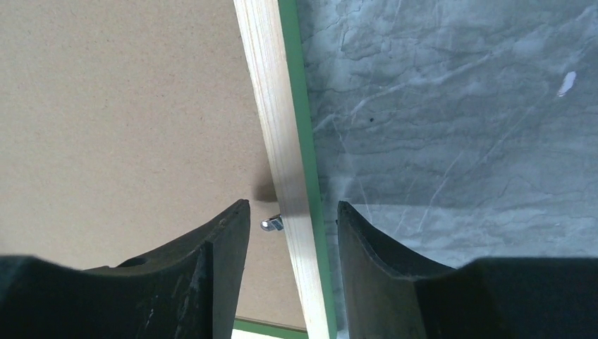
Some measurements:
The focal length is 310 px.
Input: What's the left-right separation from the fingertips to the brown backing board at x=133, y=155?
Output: 0.093 m left
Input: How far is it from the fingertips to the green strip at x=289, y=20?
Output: 0.082 m
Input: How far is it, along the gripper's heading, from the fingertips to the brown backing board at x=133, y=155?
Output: 0.036 m
